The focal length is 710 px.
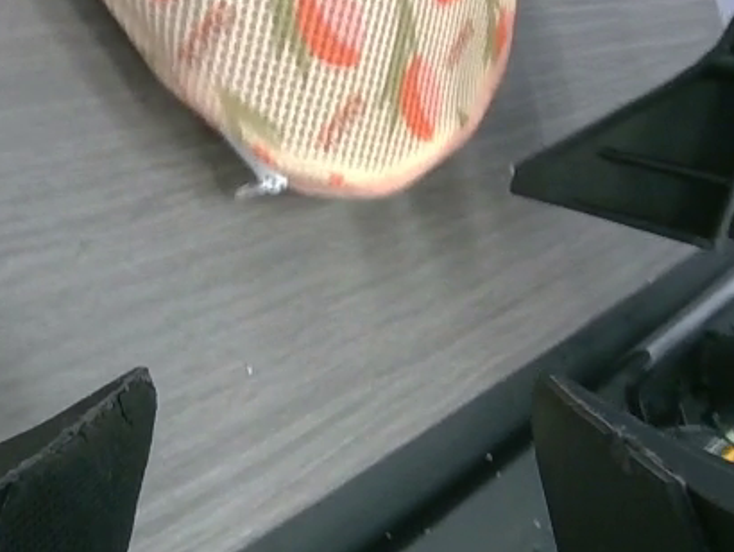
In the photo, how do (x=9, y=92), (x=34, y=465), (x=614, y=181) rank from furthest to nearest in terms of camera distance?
(x=614, y=181) → (x=9, y=92) → (x=34, y=465)

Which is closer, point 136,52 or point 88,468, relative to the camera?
point 88,468

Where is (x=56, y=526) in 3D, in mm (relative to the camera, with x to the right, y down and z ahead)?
(-44, 35, 97)

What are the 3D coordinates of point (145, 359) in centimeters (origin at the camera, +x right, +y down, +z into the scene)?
(-7.3, 2.8, 23.2)

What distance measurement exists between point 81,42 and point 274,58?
6.7 cm

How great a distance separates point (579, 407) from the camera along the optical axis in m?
0.120

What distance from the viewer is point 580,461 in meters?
0.117

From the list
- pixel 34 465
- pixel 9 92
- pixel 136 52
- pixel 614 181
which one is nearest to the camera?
pixel 34 465

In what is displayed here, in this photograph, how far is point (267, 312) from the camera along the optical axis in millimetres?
266

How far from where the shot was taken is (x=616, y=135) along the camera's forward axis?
26.2cm

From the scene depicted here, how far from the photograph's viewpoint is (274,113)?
0.226 meters

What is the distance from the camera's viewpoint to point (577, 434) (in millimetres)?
119

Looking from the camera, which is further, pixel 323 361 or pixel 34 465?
pixel 323 361

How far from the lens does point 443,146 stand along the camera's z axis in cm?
27.2

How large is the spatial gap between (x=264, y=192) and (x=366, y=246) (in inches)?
2.16

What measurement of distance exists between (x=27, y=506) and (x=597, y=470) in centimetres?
8.2

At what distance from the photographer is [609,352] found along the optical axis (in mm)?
434

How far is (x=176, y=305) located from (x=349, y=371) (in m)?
0.080

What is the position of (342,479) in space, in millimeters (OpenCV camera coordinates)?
(-10, 81, 278)

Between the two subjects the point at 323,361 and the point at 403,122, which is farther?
the point at 323,361

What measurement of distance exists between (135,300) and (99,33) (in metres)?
0.090

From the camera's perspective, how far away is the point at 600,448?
0.355 feet

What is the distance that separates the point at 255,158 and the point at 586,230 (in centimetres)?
25.1
